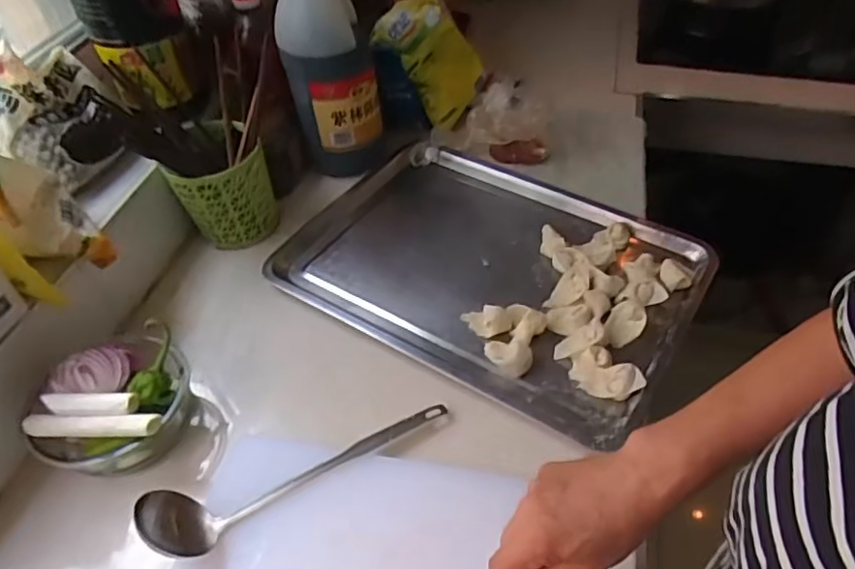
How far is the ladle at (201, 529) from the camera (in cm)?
56.4
